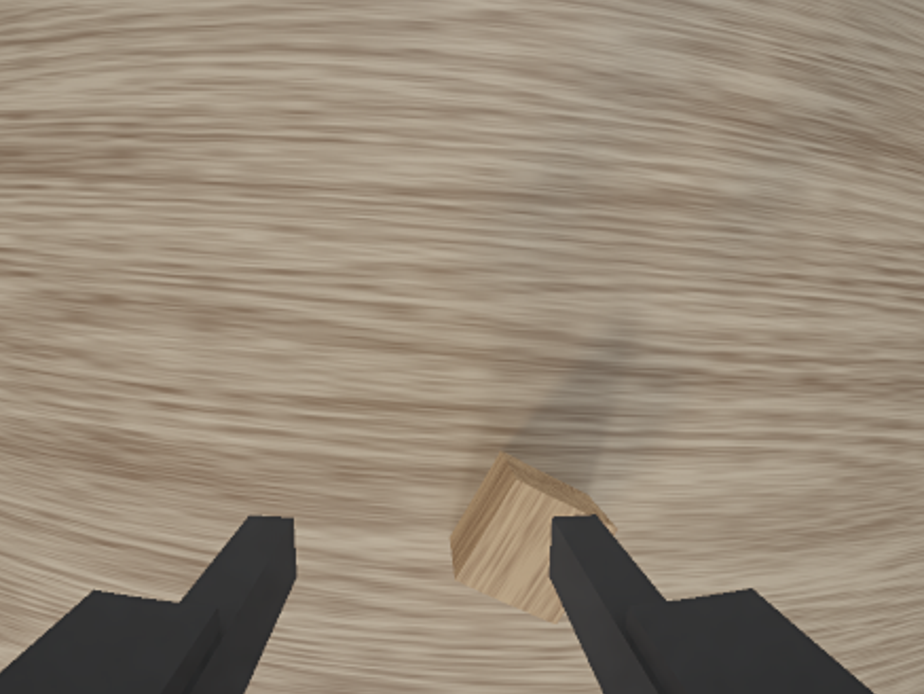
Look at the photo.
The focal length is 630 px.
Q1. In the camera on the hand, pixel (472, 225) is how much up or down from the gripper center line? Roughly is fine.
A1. Pixel (472, 225) is 7 cm up.

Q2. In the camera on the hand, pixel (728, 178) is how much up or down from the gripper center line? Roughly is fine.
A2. Pixel (728, 178) is 9 cm up.

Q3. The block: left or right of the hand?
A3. My answer: right.

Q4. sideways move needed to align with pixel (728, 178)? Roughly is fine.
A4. Around 10 cm to the right.

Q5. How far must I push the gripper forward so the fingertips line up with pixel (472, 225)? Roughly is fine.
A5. About 5 cm along the axis.

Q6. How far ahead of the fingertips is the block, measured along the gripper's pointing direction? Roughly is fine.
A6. 2 cm more.

